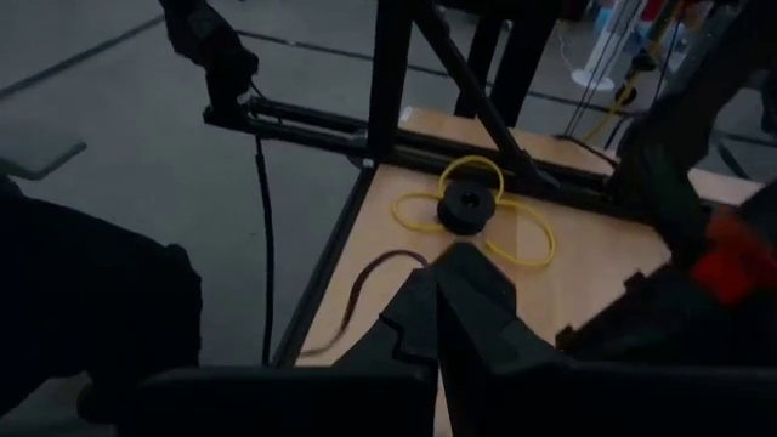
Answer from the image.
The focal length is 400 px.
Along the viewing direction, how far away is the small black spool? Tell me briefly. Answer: I'd say 49.9 cm.
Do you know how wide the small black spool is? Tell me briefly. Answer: My estimate is 5.9 cm.
